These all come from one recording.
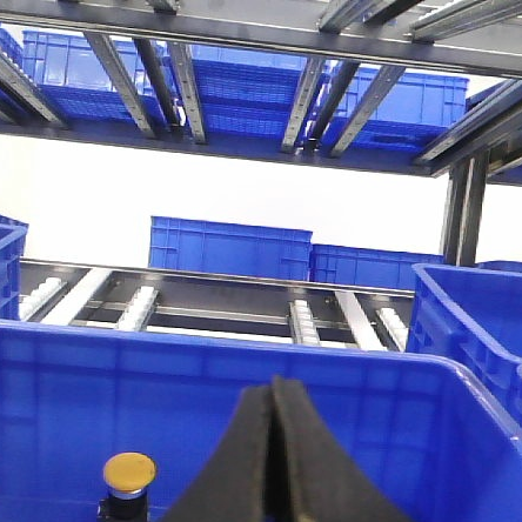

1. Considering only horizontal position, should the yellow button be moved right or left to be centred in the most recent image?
Right.
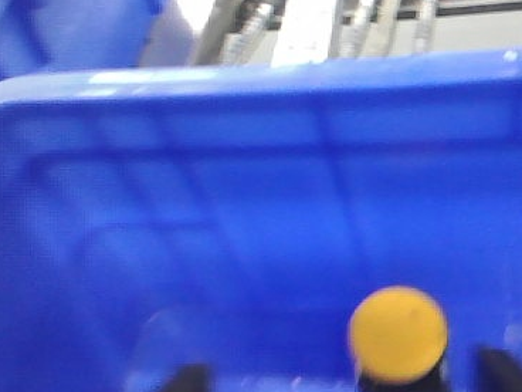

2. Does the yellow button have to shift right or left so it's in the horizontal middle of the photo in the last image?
Left.
